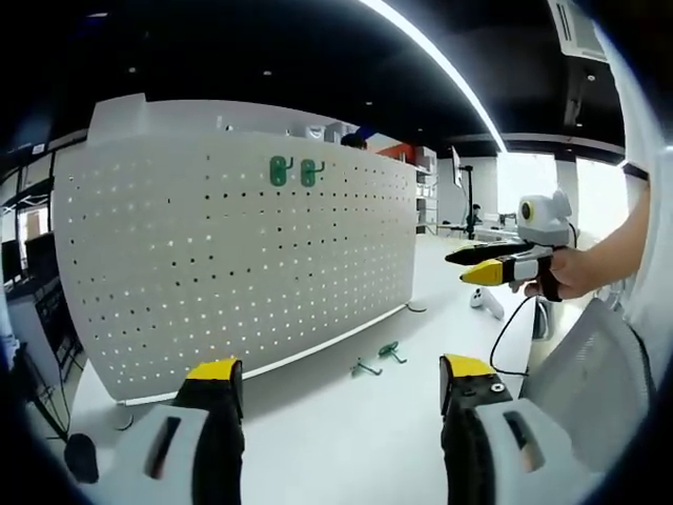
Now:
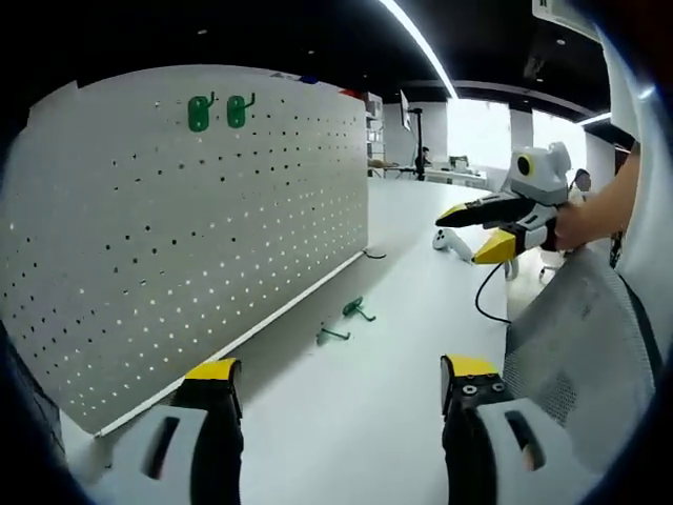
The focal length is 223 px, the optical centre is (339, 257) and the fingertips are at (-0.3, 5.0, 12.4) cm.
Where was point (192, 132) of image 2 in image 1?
[273, 185]
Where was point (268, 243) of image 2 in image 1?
[324, 286]
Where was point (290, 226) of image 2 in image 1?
[344, 274]
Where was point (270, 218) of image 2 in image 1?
[328, 265]
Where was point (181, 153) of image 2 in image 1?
[261, 200]
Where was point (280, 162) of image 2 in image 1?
[341, 219]
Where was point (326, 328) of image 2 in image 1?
[362, 363]
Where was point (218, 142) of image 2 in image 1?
[292, 196]
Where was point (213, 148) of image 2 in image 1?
[288, 201]
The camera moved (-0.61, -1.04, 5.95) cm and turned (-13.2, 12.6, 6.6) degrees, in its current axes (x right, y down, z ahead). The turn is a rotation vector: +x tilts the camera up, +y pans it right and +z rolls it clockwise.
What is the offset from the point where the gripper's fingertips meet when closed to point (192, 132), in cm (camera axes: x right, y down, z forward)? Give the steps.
Match in image 1: (273, 185)
Lens distortion: too large to triangulate
Depth by eye ≈ 17.5 cm
Right of the camera ≈ -16.0 cm
Down from the camera ≈ -13.7 cm
From the fingertips = (right, down, depth) − fingertips = (-16.0, -13.7, 17.5) − (-0.3, 5.0, 12.4) = (-15.7, -18.7, 5.1) cm
Between the fingers? no
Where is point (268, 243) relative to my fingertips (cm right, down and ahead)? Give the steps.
Match in image 1: (324, 286)
Lens distortion: small
With the camera's turn undone = (324, 286) rotated by (13.2, -12.6, -6.6) degrees = (274, 239)
Disparity in x = 274 − 268 = 6 px, too small to triangulate
Depth by eye ≈ 31.2 cm
Right of the camera ≈ -10.3 cm
Down from the camera ≈ -2.0 cm
From the fingertips = (right, down, depth) − fingertips = (-10.3, -2.0, 31.2) − (-0.3, 5.0, 12.4) = (-10.0, -7.0, 18.8) cm
Between the fingers? no
